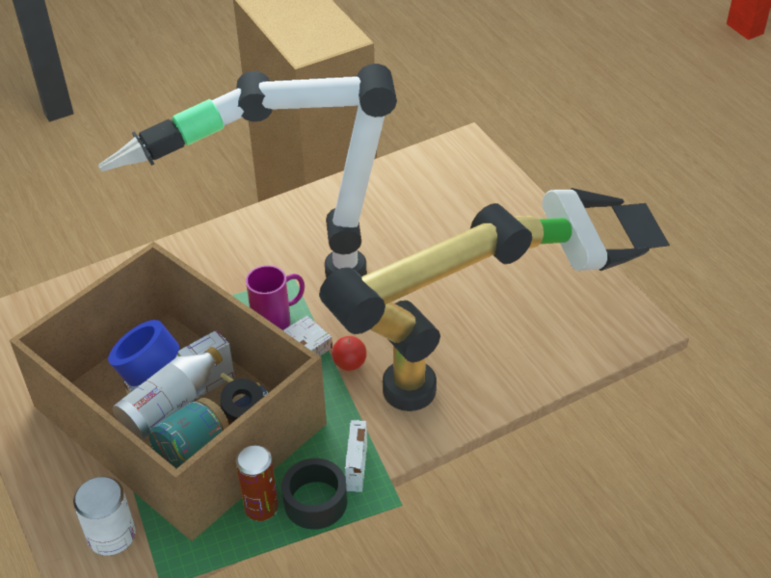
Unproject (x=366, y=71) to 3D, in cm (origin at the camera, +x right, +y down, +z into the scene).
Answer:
(-3.0, -35.0, 189.4)

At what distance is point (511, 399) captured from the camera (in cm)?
198.6

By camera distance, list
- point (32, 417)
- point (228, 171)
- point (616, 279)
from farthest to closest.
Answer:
1. point (228, 171)
2. point (616, 279)
3. point (32, 417)

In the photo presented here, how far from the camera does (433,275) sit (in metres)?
1.805

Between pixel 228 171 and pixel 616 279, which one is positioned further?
pixel 228 171

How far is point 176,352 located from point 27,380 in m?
0.259

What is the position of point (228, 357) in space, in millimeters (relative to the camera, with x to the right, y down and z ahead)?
(-264, 116, 1984)

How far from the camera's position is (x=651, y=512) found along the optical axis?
2934 mm

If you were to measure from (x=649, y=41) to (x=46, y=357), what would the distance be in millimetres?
3027

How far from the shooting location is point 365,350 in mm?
2018

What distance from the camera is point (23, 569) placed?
284.8 centimetres

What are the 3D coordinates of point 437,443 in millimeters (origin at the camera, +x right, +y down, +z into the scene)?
(84, 254, 1925)

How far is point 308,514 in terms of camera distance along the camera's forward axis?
178.7 cm

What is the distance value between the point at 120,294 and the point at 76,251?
1686mm

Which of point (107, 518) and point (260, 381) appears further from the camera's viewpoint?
point (260, 381)

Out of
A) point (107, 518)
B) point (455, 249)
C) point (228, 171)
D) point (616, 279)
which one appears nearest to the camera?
point (107, 518)

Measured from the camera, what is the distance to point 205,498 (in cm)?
177.3

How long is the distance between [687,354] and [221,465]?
6.173ft

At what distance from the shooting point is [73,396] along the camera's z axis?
5.906 ft

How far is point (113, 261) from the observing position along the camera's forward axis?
223.1 cm

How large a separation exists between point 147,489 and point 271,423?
21.5 cm

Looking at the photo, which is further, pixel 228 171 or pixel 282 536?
pixel 228 171

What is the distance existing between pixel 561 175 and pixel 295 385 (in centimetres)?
219.5
